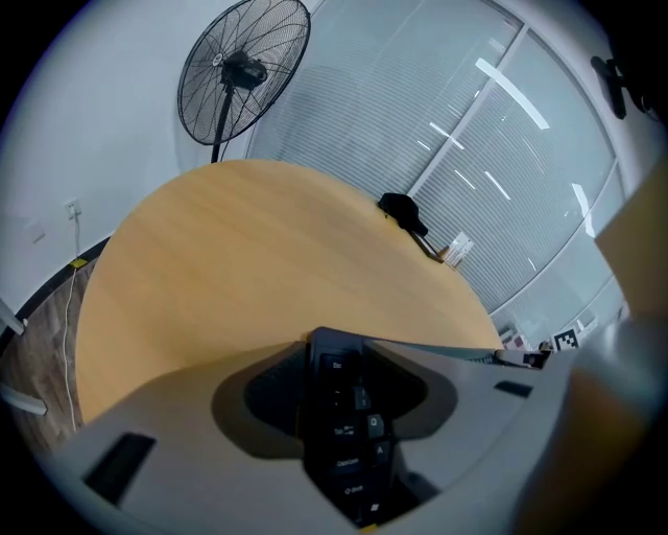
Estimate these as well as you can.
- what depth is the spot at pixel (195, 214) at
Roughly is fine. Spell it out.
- Fourteen centimetres.
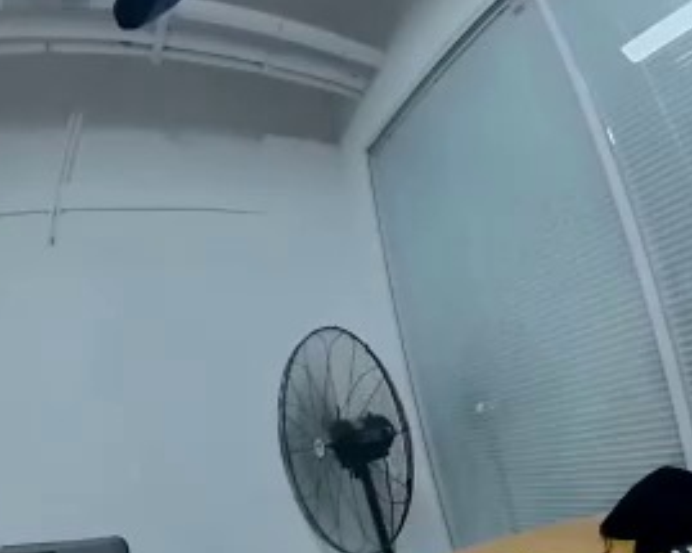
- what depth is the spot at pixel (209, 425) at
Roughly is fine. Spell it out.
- One hundred thirty-four centimetres.
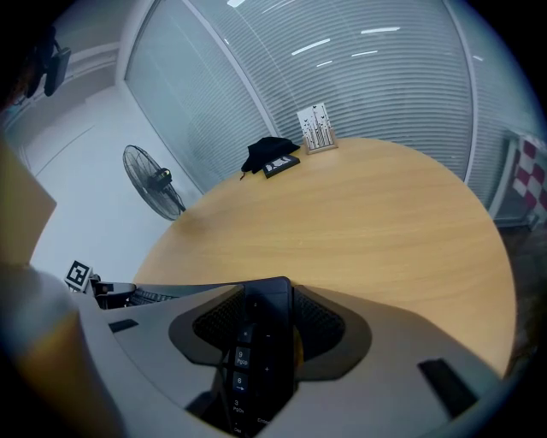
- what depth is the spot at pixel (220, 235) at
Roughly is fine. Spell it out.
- Twenty-five centimetres.
